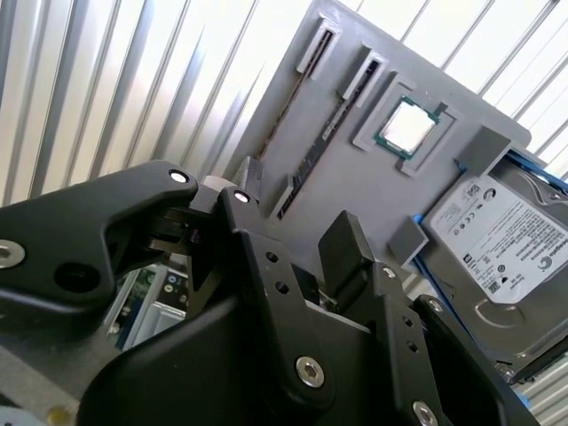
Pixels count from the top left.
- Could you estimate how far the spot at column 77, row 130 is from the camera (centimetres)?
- 27.2 centimetres.
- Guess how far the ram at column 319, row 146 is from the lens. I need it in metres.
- It's 0.265 metres away.
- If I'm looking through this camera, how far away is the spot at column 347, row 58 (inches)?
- That's 9.7 inches.
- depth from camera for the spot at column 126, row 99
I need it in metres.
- About 0.262 metres.
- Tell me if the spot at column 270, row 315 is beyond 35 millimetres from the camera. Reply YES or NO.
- YES
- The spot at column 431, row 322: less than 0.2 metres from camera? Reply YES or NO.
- YES
